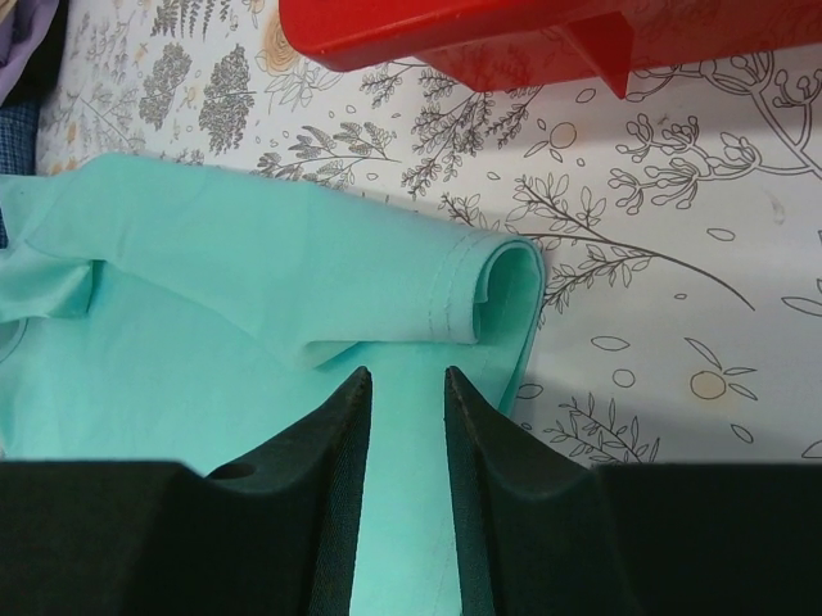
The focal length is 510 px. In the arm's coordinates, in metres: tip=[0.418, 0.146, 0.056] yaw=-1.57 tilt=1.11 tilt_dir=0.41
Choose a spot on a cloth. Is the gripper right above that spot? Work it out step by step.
Cloth: pixel (195, 321)
Where the gripper would land: (480, 375)
Offset right in the image ≈ -0.200 m
Offset up in the image ≈ 0.029 m
Image right, in the arm's axes = (cos(yaw), sin(yaw)) = (cos(-1.57), sin(-1.57)) = (0.001, -1.000)
Image up, in the arm's axes = (-sin(yaw), cos(yaw)) = (1.000, 0.001)
Move = offset right × image right + offset up × image up = -0.200 × (0.001, -1.000) + 0.029 × (1.000, 0.001) = (0.029, 0.200) m
Target = tip + move = (0.418, 0.146) + (0.029, 0.200) = (0.447, 0.346) m
Length of the move = √(0.029² + 0.200²) = 0.202 m
Lined up (within 0.02 m)? 0.202 ≥ 0.02, so no
